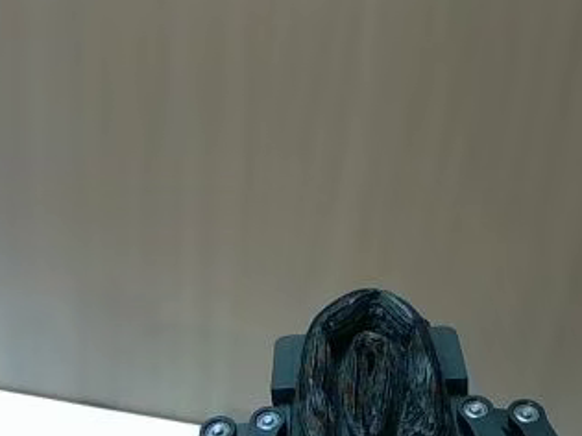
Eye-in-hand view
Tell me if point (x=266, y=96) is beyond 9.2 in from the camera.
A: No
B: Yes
B
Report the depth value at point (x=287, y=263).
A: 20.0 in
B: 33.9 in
A
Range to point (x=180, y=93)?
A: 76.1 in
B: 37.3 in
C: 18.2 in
C
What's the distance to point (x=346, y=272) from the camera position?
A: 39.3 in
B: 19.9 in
B
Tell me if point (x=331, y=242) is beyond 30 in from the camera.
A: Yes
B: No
B
